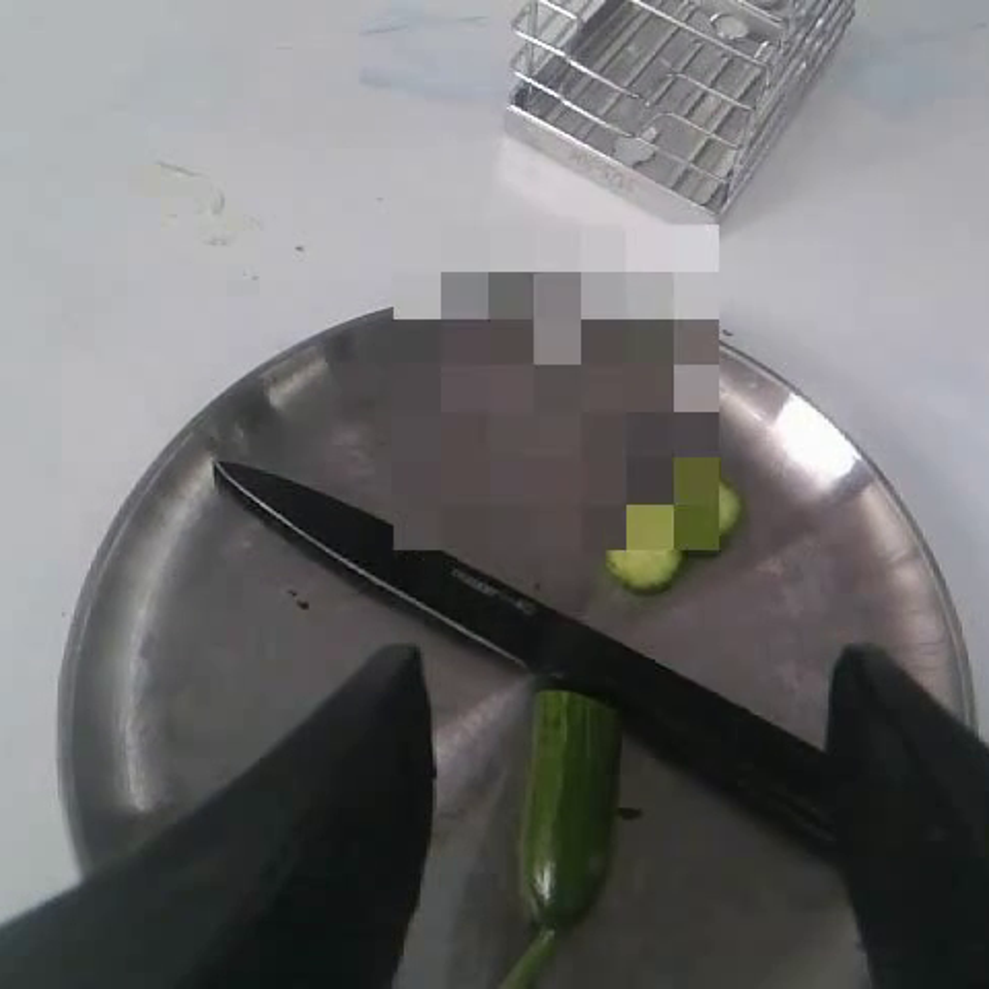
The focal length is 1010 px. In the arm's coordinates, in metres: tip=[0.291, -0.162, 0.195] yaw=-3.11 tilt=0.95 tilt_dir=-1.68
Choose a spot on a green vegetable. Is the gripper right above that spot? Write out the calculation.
Green vegetable: at (569, 812)
Where the gripper would land: (487, 941)
Gap right in the picture ≈ 0.018 m
Gap up in the picture ≈ 0.029 m
Picture right, in the arm's axes = (cos(yaw), sin(yaw)) = (cos(-3.11), sin(-3.11)) = (-1.000, -0.032)
Picture up, in the arm's axes = (-sin(yaw), cos(yaw)) = (0.032, -1.000)
Move = gap right × picture right + gap up × picture up = 0.018 × (-1.000, -0.032) + 0.029 × (0.032, -1.000) = (-0.017, -0.030) m
New position = tip + move = (0.291, -0.162) + (-0.017, -0.030) = (0.274, -0.192) m
Length of the move = √((-0.017)² + (-0.030)²) = 0.034 m
Lined up (within 0.02 m)? 0.034 ≥ 0.02, so no
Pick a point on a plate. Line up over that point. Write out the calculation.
Plate: at (213, 633)
Where the gripper would land: (487, 941)
Gap right in the picture ≈ -0.086 m
Gap up in the picture ≈ 0.079 m
Picture right, in the arm's axes = (cos(yaw), sin(yaw)) = (cos(-3.11), sin(-3.11)) = (-1.000, -0.032)
Picture up, in the arm's axes = (-sin(yaw), cos(yaw)) = (0.032, -1.000)
Move = gap right × picture right + gap up × picture up = -0.086 × (-1.000, -0.032) + 0.079 × (0.032, -1.000) = (0.089, -0.076) m
New position = tip + move = (0.291, -0.162) + (0.089, -0.076) = (0.380, -0.238) m
Length of the move = √(0.089² + (-0.076)²) = 0.117 m
Lined up before moving (within 0.02 m)? 0.117 ≥ 0.02, so no
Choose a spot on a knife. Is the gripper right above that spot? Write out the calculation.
Knife: at (771, 771)
Where the gripper would land: (487, 941)
Gap right in the picture ≈ 0.081 m
Gap up in the picture ≈ 0.047 m
Picture right, in the arm's axes = (cos(yaw), sin(yaw)) = (cos(-3.11), sin(-3.11)) = (-1.000, -0.032)
Picture up, in the arm's axes = (-sin(yaw), cos(yaw)) = (0.032, -1.000)
Move = gap right × picture right + gap up × picture up = 0.081 × (-1.000, -0.032) + 0.047 × (0.032, -1.000) = (-0.079, -0.050) m
New position = tip + move = (0.291, -0.162) + (-0.079, -0.050) = (0.212, -0.212) m
Length of the move = √((-0.079)² + (-0.050)²) = 0.093 m
Lined up (within 0.02 m)? 0.093 ≥ 0.02, so no
